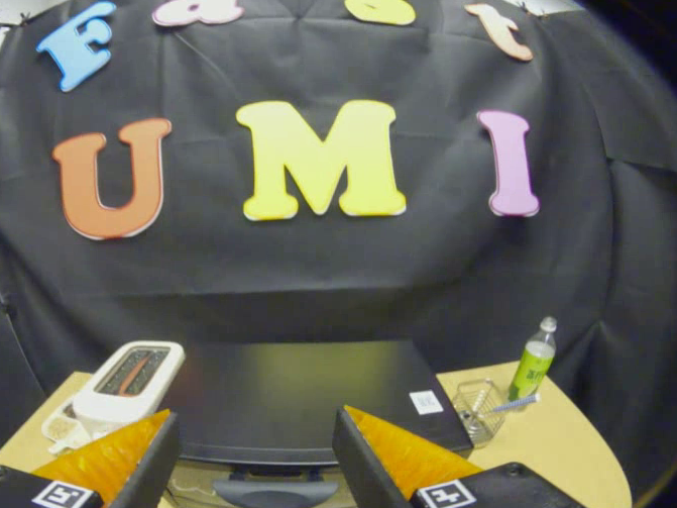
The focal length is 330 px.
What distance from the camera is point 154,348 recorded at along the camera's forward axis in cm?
42.5

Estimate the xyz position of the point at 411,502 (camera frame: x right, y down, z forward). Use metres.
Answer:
(0.028, 0.078, 0.064)

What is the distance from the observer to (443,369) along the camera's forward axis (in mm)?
795

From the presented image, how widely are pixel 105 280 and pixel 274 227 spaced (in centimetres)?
42.6

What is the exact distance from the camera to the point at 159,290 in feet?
2.11

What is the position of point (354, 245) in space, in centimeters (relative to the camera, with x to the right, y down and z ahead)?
(3.6, -2.1, 71.7)

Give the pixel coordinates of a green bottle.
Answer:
(533, 362)

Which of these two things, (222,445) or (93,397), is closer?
(222,445)

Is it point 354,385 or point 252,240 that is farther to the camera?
point 252,240

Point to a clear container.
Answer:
(479, 409)

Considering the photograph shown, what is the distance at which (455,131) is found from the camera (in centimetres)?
70.5

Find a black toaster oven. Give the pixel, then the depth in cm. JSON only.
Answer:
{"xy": [302, 397], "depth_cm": 30.4}

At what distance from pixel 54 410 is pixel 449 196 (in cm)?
98.3

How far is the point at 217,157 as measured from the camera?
0.65 meters

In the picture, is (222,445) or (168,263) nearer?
(222,445)

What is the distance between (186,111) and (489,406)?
2.964 ft

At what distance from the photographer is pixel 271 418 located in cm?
26.6

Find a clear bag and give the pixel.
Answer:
(63, 428)

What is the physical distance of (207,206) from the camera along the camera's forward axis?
652 mm

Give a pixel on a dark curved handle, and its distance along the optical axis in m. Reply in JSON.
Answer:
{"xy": [272, 493], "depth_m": 0.173}

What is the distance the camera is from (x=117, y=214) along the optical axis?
0.61 metres

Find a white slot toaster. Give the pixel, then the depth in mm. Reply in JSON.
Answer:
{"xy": [131, 384], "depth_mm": 325}

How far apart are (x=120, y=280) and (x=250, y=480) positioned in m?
0.63
